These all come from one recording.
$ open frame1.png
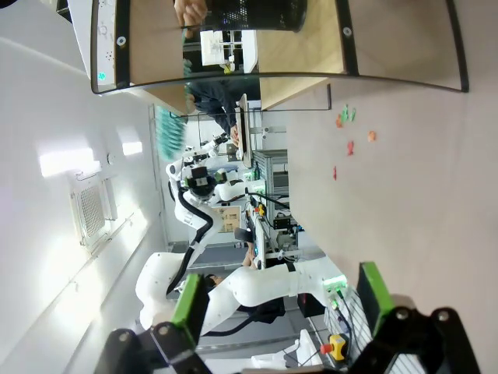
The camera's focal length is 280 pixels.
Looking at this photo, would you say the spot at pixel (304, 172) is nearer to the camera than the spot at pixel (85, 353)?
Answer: Yes.
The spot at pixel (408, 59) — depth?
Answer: Maybe 29.4 centimeters.
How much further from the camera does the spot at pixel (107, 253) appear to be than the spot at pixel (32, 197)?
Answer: 133.0 centimeters behind.
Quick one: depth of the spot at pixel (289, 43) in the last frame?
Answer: Its depth is about 32.3 centimeters.
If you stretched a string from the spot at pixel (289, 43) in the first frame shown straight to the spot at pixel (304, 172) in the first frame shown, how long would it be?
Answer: I'd say 54.7 centimeters.
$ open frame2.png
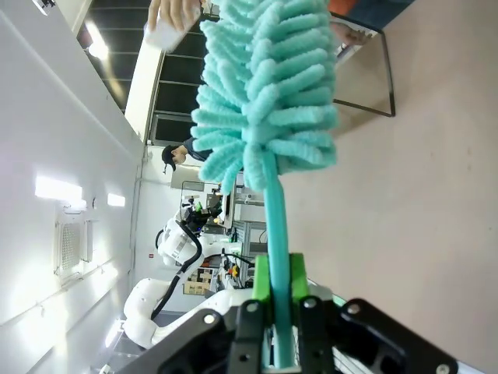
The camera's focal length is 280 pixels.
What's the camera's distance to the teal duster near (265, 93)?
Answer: Close to 11.8 centimeters.
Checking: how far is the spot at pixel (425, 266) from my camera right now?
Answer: The camera is 36.1 centimeters from the spot at pixel (425, 266).
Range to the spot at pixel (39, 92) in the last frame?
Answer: 192.9 centimeters.
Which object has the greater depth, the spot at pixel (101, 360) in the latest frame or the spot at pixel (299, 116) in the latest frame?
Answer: Looks like the spot at pixel (101, 360) in the latest frame.
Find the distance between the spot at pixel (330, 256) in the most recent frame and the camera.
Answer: The depth is 67.8 centimeters.
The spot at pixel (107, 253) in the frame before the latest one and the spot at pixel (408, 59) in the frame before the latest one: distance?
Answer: I get 359.8 centimeters.
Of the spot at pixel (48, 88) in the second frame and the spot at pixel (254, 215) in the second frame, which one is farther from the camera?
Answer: The spot at pixel (254, 215) in the second frame is the more distant one.
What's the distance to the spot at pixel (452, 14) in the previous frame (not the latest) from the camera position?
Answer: Close to 19.0 centimeters.
